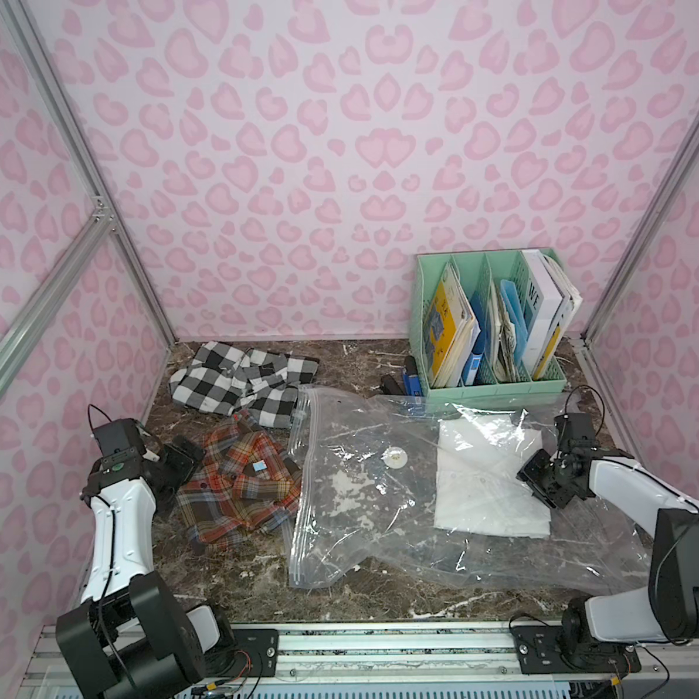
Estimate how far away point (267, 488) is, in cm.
90.6
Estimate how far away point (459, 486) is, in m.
0.926
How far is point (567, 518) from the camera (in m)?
0.897
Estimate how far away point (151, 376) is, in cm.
119.5
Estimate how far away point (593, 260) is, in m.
1.089
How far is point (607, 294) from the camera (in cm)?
114.5
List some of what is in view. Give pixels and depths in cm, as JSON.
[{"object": "blue folder", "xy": [513, 309], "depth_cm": 94.6}, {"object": "white book", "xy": [542, 332], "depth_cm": 101.1}, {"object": "green desk file organizer", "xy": [480, 323], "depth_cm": 90.3}, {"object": "yellow book", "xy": [452, 328], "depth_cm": 95.6}]
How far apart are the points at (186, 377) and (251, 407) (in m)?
0.197
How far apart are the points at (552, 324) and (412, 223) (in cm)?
39.7
